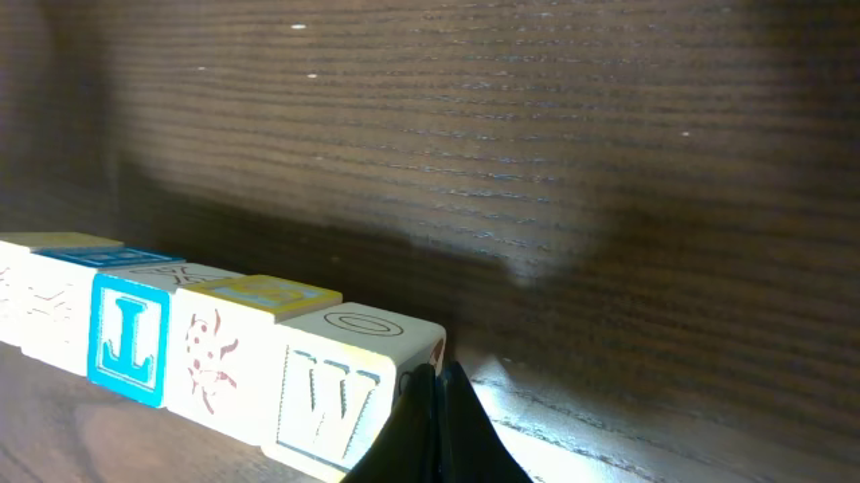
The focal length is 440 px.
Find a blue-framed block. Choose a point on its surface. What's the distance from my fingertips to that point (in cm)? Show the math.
Where the fingertips would meet: at (424, 399), depth ≈ 9.5 cm
Blue-framed block: at (129, 377), depth ≈ 11.1 cm
Forward = object depth − fingertip depth = 11.1 − 9.5 = 1.6 cm
Right of the fingertips ≈ -7.6 cm
Down from the fingertips ≈ 0.1 cm
Straight-line distance = √(forward² + right² + down²) = √(1.6² + (-7.6)² + 0.1²) = 7.8 cm
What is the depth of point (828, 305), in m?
0.09
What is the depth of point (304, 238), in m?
0.14
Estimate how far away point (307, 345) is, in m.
0.09
